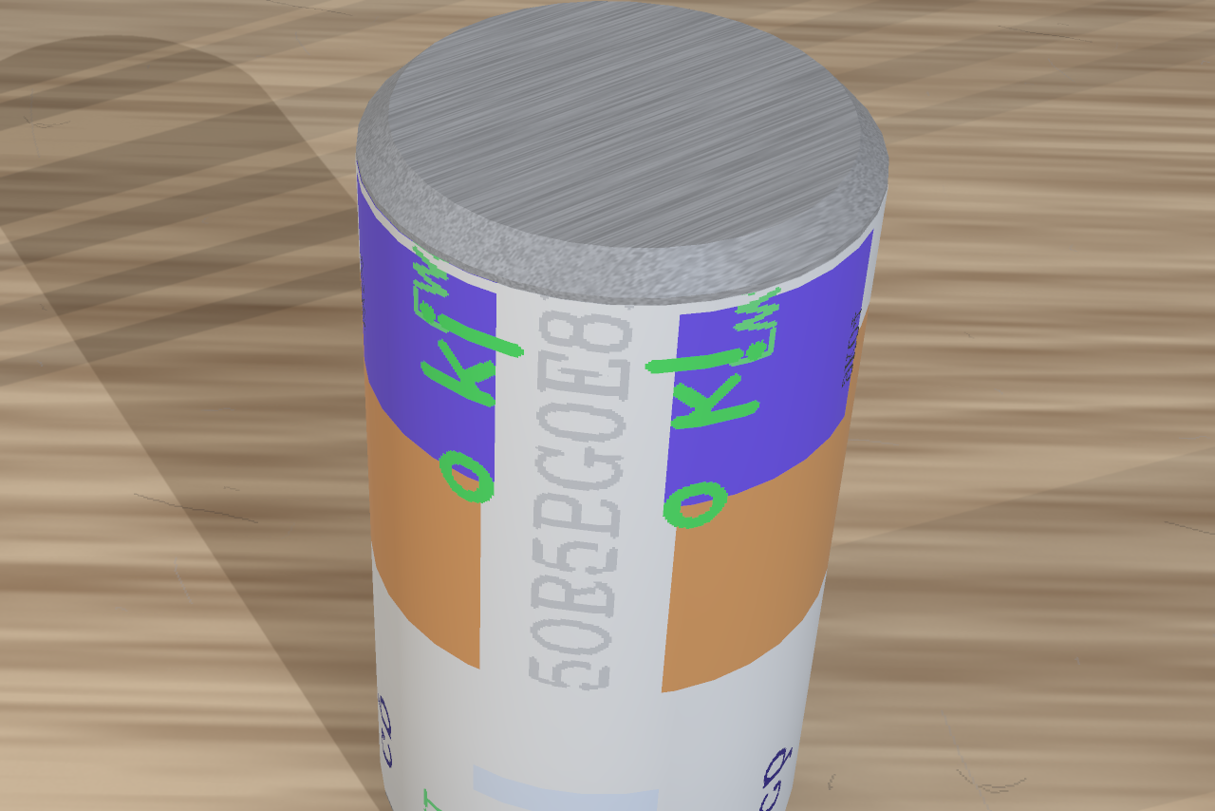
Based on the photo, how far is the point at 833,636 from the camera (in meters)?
0.346

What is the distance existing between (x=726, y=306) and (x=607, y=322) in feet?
0.045

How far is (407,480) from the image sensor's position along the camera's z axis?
0.254 m

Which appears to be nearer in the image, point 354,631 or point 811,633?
point 811,633

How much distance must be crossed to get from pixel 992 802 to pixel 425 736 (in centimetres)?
9.7

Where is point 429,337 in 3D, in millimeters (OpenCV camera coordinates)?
(-21, -8, 235)

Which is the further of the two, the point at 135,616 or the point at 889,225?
the point at 889,225

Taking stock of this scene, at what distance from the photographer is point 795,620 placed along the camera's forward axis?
27.2 centimetres

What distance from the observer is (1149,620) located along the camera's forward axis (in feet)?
1.158

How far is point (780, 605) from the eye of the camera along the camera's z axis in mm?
265

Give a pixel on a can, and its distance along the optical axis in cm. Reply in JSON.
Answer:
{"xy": [607, 404], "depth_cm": 23.0}

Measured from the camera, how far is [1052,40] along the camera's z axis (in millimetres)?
518

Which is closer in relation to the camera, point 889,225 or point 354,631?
point 354,631

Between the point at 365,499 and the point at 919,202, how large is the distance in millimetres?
158

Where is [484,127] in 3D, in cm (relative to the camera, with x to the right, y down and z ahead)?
(-1.5, -3.4, 24.0)

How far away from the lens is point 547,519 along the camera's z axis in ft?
0.798

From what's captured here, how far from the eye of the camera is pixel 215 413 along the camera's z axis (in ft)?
1.265

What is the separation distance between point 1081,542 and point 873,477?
0.041m
